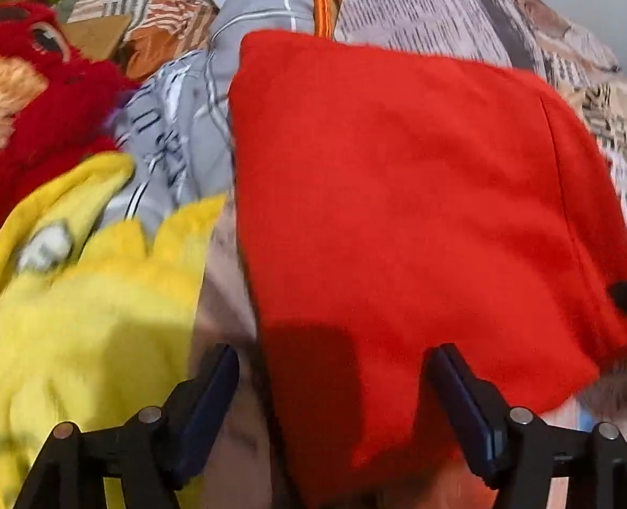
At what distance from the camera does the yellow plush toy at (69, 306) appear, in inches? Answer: About 4.2 in.
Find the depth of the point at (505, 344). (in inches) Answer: About 4.4 in.
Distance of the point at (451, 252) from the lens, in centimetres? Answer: About 12.2 cm.
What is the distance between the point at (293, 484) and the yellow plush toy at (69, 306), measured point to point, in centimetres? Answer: About 11.6 cm.
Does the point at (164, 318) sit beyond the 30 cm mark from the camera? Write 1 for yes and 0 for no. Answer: 0
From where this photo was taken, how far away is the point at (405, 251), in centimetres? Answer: About 12.0 cm.
